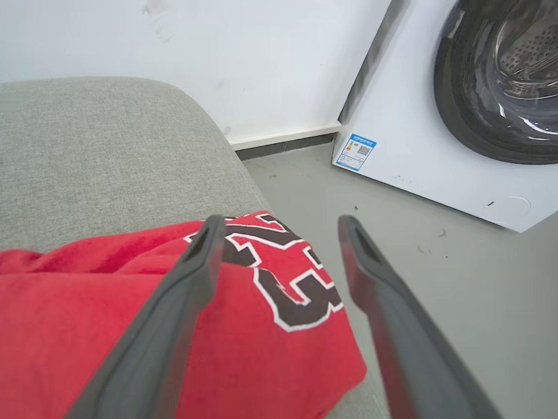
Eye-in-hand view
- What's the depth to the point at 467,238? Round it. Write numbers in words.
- eighty-six centimetres
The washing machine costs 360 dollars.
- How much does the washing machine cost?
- The washing machine costs 360 dollars.
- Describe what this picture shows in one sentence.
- A red cloth with black and white lettering lies on a grey fabric surface between two dark gripper fingers, with a white front-loading washing machine standing on the grey floor behind.
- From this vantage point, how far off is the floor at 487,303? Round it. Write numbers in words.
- seventy-three centimetres
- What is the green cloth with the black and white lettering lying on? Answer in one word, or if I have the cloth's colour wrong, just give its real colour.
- Red
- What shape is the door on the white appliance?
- The door is round.
